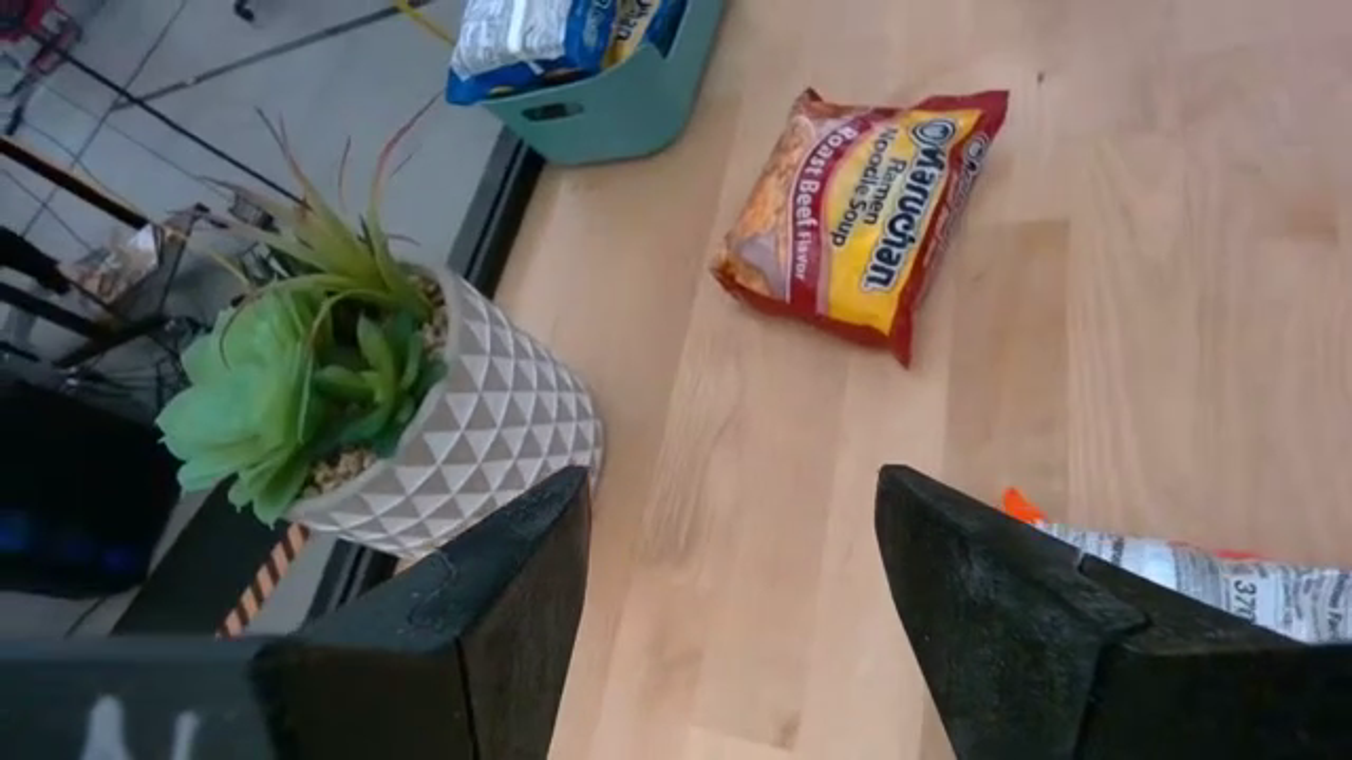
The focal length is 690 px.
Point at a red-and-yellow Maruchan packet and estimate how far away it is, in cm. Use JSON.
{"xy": [833, 243], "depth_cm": 31.9}
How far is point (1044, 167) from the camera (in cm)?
33.1
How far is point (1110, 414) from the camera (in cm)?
27.3
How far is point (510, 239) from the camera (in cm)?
48.5
